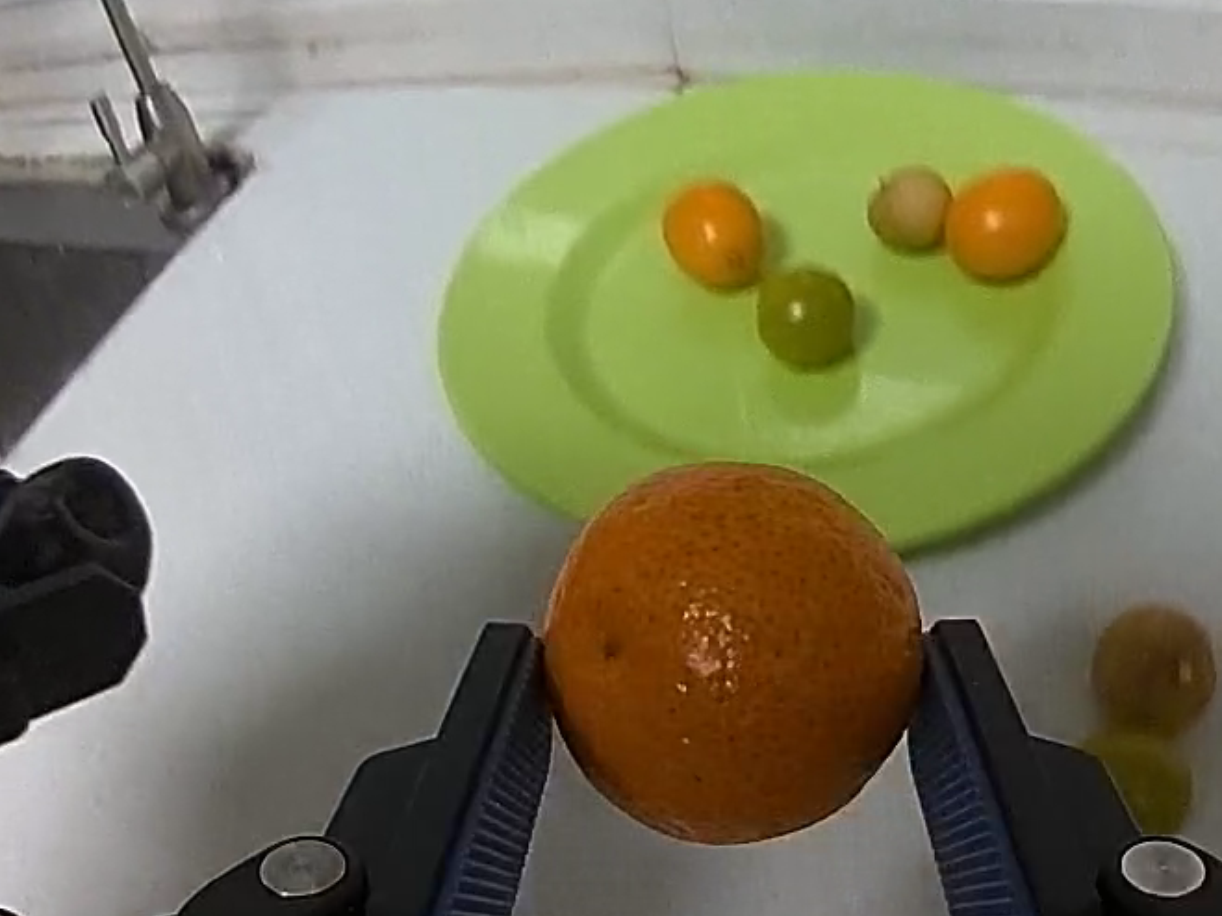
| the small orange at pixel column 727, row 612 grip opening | 1.4 inches |
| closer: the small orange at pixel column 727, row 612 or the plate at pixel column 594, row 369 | the small orange |
